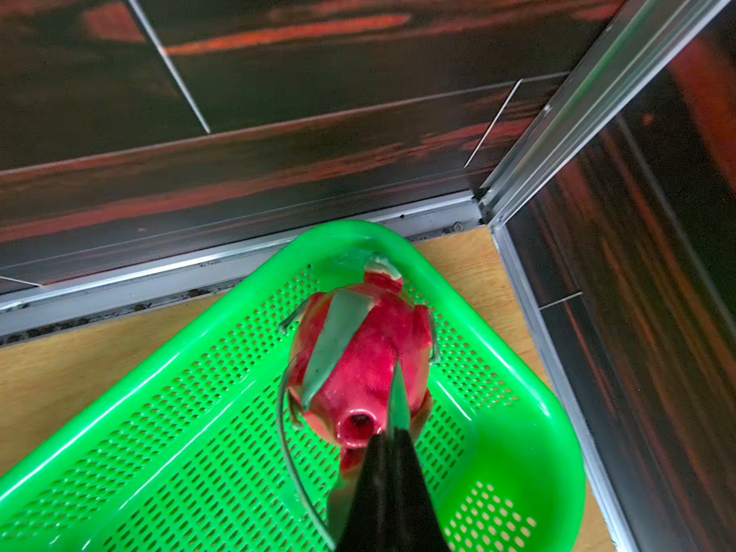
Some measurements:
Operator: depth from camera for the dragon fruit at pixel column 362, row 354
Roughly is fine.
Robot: Approximately 0.15 meters.
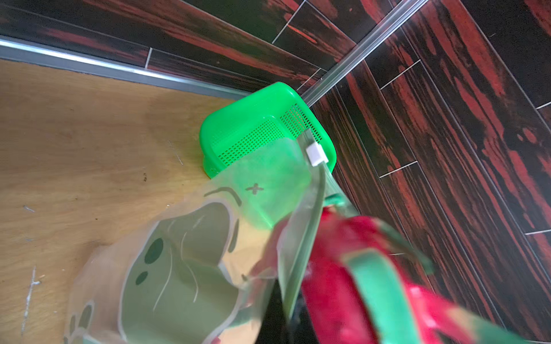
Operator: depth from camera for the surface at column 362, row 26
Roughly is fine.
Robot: Approximately 0.52 meters.
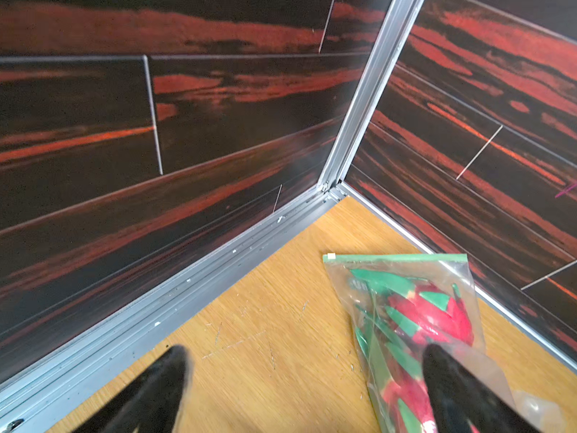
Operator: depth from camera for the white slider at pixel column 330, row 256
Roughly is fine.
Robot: Approximately 0.43 meters.
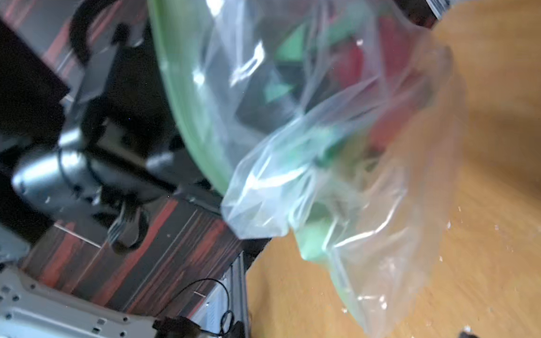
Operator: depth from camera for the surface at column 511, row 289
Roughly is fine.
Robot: Approximately 0.23 meters.
